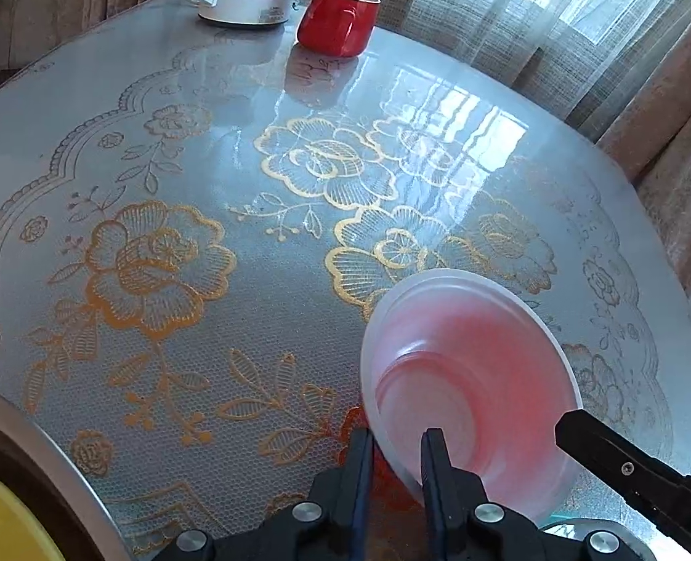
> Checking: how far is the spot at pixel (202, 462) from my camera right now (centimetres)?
14.0 cm
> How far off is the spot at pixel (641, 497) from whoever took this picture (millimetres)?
82 mm
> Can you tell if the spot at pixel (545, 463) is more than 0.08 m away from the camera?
yes
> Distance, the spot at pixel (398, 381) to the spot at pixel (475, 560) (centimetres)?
12.2 cm
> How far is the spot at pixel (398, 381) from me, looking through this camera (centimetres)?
17.9 cm
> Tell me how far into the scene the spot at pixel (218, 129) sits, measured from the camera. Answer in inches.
10.7 in
